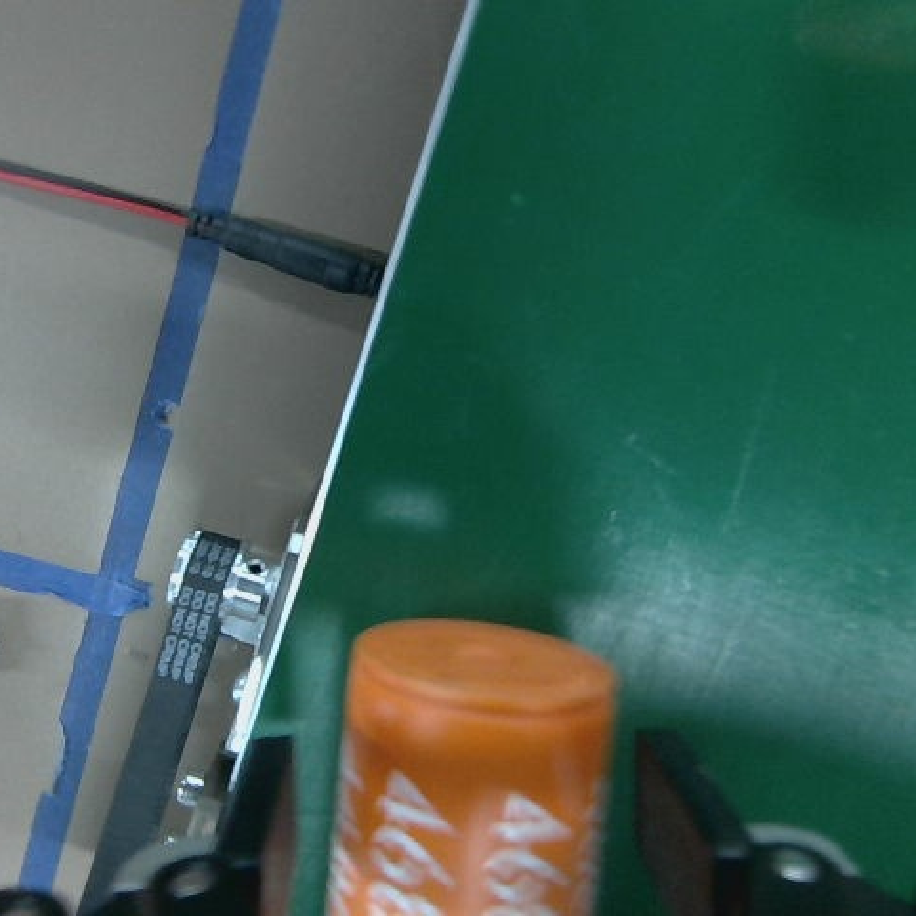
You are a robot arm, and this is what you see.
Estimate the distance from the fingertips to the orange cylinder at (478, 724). Around 2.7 cm to the orange cylinder at (478, 724).
